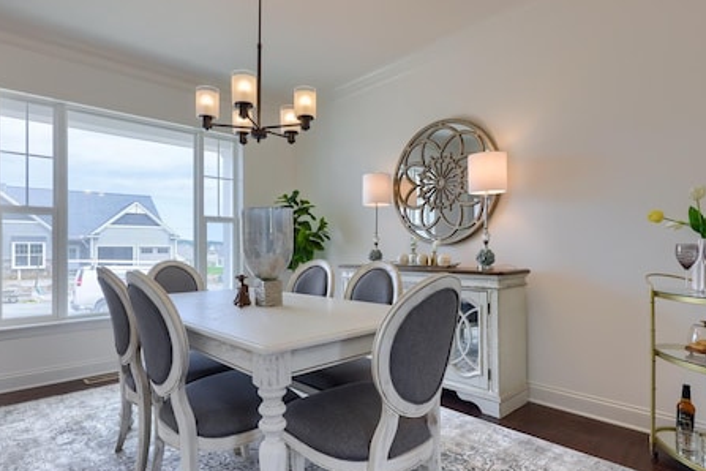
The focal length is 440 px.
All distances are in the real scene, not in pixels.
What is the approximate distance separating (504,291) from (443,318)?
1542 millimetres

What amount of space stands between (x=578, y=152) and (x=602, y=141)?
143mm

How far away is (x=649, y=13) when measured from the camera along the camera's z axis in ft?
8.54

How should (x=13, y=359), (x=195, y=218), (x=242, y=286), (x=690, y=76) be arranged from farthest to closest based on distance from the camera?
1. (x=195, y=218)
2. (x=13, y=359)
3. (x=690, y=76)
4. (x=242, y=286)

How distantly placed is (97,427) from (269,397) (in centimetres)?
183

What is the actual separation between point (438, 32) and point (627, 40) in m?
1.26

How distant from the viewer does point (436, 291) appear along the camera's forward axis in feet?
4.48

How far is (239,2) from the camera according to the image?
2931 mm

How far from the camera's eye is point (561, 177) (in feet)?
9.65

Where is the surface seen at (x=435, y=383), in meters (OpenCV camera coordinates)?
(0.28, 0.50, 1.48)

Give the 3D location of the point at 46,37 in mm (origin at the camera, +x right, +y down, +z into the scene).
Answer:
(-2350, -1512, 3289)

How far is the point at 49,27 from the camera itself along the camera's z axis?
3.18 metres

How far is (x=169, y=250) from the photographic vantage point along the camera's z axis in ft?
13.5

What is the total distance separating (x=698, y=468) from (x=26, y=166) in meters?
4.59

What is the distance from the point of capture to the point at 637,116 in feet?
8.66

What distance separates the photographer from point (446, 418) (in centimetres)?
272

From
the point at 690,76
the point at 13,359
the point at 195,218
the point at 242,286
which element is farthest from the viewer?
the point at 195,218

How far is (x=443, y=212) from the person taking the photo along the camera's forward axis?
3.53 m

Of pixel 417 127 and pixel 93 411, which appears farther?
pixel 417 127

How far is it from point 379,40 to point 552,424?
2.97 m

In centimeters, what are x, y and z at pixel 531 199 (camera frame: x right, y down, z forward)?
(123, -24, 309)

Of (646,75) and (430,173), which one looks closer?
(646,75)

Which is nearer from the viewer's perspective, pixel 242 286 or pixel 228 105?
pixel 242 286
